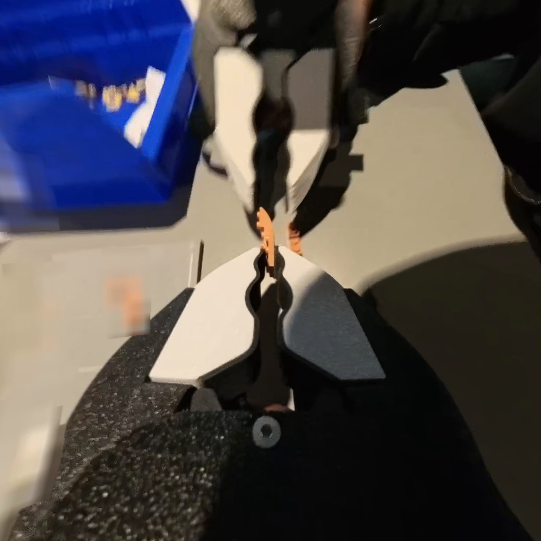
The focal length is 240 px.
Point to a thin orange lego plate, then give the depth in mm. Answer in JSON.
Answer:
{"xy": [267, 235], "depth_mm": 148}

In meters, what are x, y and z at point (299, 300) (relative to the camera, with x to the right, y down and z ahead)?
(0.011, 0.011, 0.089)

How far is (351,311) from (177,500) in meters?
0.067

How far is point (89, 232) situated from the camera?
213 millimetres

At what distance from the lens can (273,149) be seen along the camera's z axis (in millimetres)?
231

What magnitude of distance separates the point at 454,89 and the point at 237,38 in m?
0.230

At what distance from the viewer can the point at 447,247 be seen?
0.170 meters

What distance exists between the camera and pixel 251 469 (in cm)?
4.4

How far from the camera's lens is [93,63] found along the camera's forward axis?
279 mm

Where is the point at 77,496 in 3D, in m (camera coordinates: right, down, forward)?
(-0.033, 0.038, 0.041)

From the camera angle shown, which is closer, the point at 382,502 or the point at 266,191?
the point at 382,502

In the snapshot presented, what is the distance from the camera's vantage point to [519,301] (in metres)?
0.150

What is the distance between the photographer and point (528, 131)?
17.7cm

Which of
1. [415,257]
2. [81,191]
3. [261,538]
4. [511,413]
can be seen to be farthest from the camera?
[81,191]

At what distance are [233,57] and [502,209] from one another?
21.3 cm

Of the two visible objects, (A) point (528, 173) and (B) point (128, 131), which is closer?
(A) point (528, 173)

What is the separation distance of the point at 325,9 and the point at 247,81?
54 mm

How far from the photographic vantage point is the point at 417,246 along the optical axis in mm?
173

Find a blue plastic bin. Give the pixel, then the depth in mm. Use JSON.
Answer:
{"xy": [87, 114], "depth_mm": 134}
